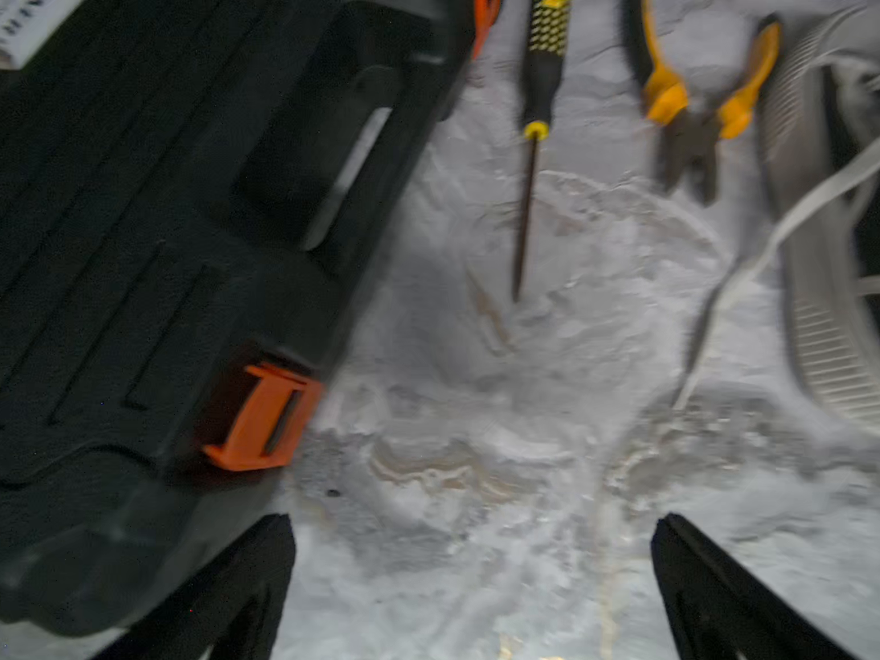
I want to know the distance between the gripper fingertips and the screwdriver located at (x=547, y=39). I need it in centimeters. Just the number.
25.0
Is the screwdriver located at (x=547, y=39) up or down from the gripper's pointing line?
up
